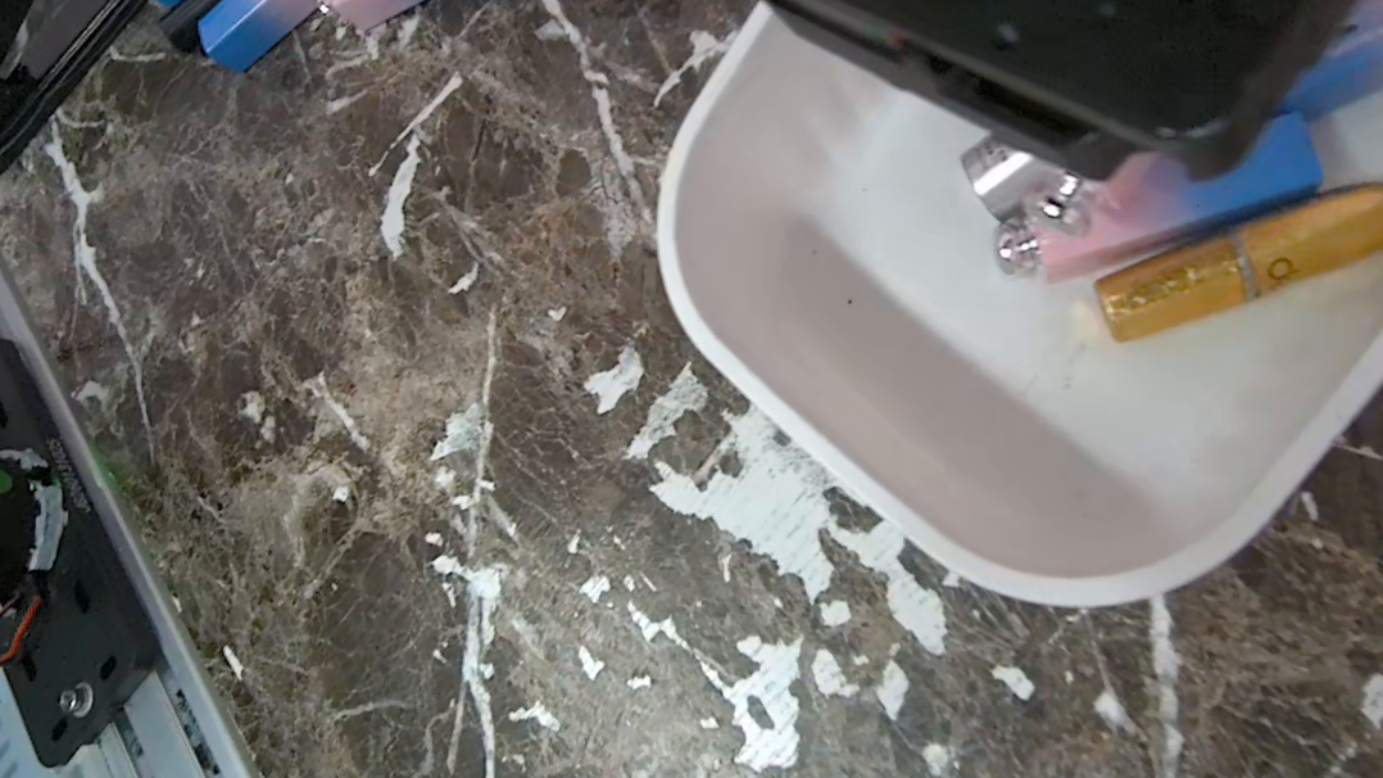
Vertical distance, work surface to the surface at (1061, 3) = 15.6 centimetres.
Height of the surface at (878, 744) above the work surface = 0.0 centimetres.
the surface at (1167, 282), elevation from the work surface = 2.0 centimetres.
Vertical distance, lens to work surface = 26.7 centimetres.
